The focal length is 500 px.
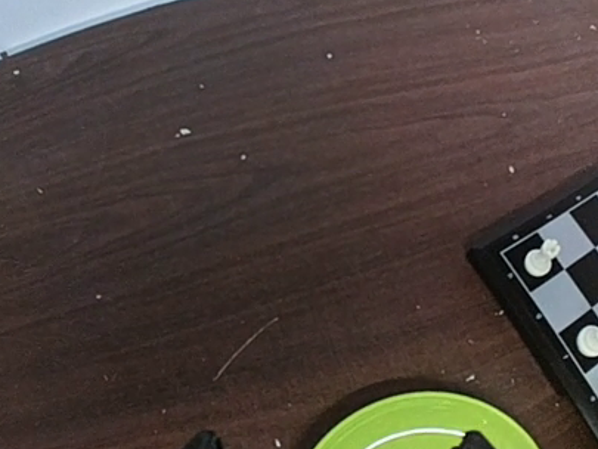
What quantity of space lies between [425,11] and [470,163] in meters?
0.178

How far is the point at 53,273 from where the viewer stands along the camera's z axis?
32.8cm

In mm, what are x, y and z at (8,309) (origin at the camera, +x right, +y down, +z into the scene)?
(-211, 63, 317)

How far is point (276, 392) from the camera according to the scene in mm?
286

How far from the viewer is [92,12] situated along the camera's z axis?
45.8cm

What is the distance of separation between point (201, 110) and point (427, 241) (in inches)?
8.04

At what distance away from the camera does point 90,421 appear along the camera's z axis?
0.281 m

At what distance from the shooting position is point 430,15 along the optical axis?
43.0cm

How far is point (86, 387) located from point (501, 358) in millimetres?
263

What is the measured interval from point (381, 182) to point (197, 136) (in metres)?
0.145

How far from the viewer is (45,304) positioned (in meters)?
0.318

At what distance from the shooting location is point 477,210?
33.4 centimetres

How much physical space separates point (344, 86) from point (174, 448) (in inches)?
11.60

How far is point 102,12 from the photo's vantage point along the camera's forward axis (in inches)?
18.14

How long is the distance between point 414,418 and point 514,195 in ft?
0.580

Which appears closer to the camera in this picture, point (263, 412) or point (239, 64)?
point (263, 412)

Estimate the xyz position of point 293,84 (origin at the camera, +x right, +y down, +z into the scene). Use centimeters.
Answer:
(-0.5, -11.3, 39.5)

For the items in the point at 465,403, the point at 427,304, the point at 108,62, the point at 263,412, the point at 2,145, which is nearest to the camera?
the point at 465,403

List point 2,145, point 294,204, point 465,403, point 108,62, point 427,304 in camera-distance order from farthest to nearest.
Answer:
point 108,62, point 2,145, point 294,204, point 427,304, point 465,403

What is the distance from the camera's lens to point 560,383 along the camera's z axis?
0.856 feet

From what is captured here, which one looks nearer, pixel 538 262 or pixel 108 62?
pixel 538 262

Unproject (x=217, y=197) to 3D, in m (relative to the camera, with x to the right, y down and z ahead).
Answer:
(-0.058, -0.019, 0.349)
